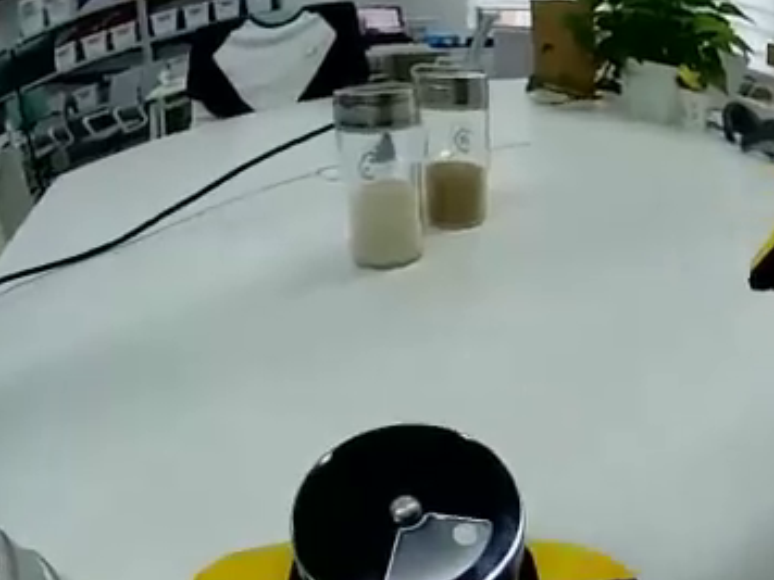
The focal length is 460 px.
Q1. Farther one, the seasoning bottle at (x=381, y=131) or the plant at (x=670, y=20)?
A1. the plant

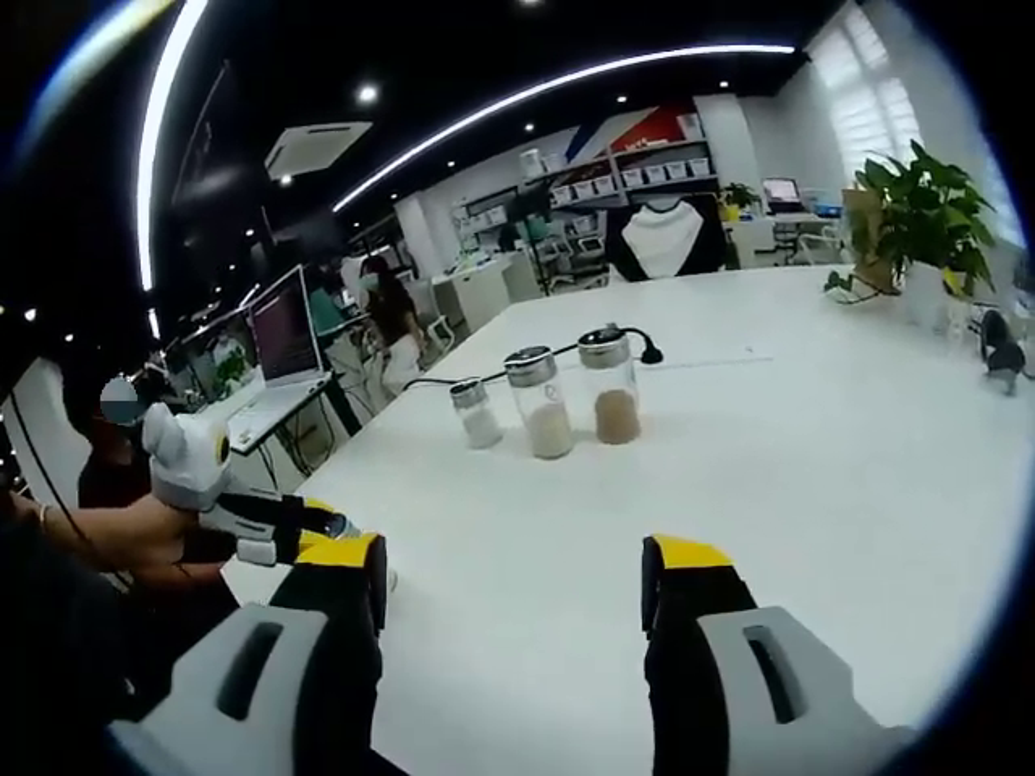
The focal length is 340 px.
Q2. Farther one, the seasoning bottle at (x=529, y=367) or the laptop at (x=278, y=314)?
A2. the laptop

